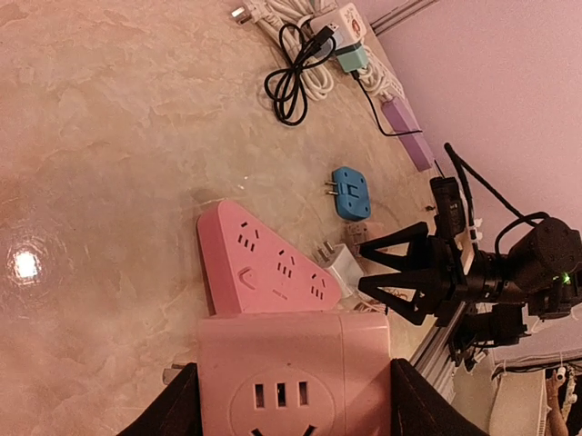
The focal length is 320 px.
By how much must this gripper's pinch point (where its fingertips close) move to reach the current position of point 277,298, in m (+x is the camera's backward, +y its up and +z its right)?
(-0.149, -0.011, -0.012)

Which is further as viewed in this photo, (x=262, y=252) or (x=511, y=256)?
(x=511, y=256)

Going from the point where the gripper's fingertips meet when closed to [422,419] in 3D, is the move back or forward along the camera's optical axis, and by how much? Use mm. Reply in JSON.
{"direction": "back", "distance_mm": 29}

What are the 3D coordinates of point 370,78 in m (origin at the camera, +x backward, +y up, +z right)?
(-0.523, 0.249, 0.139)

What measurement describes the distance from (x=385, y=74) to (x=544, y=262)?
46.9 centimetres

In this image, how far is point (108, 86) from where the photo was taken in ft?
0.74

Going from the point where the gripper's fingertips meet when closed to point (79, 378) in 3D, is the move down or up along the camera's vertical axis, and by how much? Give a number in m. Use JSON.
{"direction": "down", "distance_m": 0.054}

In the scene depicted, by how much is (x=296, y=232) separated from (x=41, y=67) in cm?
28.8

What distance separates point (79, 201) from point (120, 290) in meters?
0.07

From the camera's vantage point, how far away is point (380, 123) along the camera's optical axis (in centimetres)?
55.2

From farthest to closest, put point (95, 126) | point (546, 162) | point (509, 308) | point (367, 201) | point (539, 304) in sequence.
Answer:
point (546, 162) > point (509, 308) > point (367, 201) > point (539, 304) > point (95, 126)

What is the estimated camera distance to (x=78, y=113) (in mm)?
204

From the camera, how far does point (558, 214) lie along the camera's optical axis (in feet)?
1.89

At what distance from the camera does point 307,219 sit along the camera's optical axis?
13.77 inches

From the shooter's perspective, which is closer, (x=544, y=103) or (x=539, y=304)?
(x=539, y=304)

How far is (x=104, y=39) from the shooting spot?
8.98 inches

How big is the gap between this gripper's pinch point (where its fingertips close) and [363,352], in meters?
0.02

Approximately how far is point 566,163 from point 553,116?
111mm

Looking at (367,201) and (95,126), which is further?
(367,201)

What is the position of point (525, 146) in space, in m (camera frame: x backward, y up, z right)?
(-0.605, 0.169, 0.548)

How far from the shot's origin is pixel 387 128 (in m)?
0.57

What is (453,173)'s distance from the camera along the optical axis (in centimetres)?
74.1

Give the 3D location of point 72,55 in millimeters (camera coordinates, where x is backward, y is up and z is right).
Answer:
(-205, 139, -187)

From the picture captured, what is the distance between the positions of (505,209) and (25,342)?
875 mm

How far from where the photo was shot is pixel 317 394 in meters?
0.08

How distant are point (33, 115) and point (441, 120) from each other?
2.701 feet

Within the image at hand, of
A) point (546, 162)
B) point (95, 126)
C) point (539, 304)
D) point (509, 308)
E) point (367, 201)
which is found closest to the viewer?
point (95, 126)
